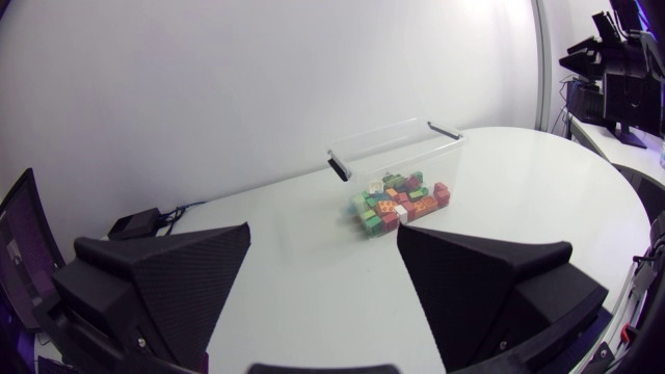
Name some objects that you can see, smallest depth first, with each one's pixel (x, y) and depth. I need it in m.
1. colorful toy block: [375, 187]; 0.413 m
2. clear plastic container: [404, 171]; 0.414 m
3. colorful toy block: [413, 183]; 0.438 m
4. colorful toy block: [382, 208]; 0.454 m
5. colorful toy block: [373, 225]; 0.480 m
6. colorful toy block: [390, 221]; 0.480 m
7. colorful toy block: [420, 209]; 0.491 m
8. colorful toy block: [442, 197]; 0.497 m
9. colorful toy block: [431, 205]; 0.497 m

